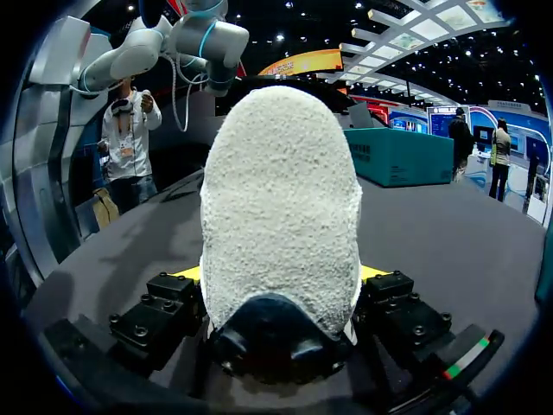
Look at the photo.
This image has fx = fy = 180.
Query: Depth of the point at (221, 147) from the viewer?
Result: 65 mm
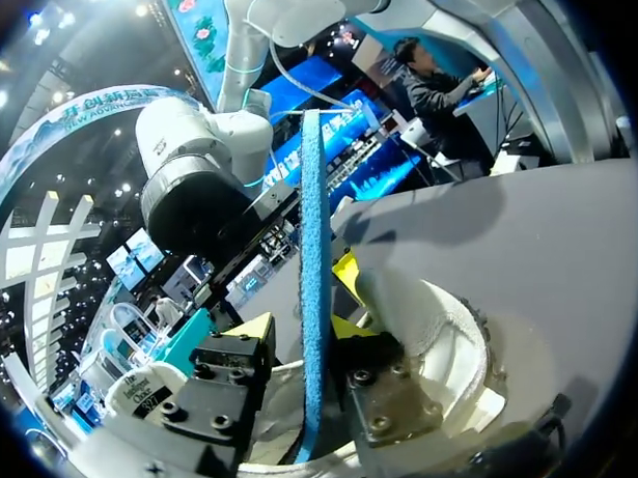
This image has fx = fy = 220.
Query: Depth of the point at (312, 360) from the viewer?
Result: 65 mm
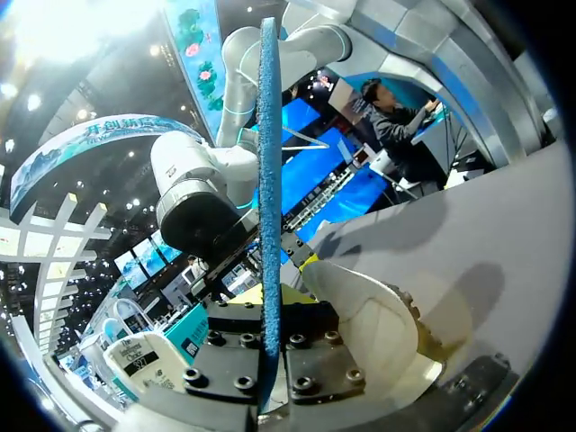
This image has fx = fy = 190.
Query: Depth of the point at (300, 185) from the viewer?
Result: 2444 mm
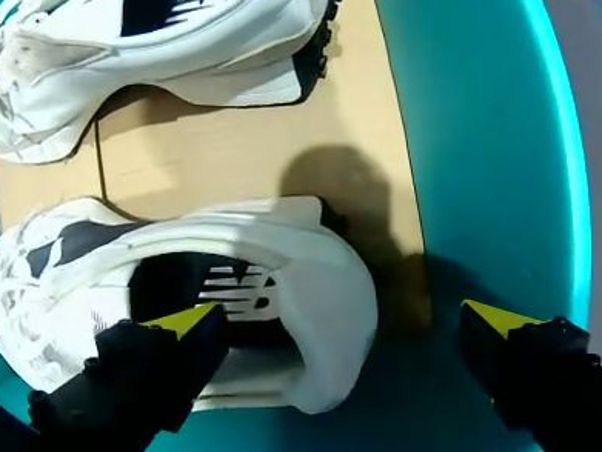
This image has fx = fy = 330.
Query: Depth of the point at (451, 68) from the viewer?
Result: 118 mm
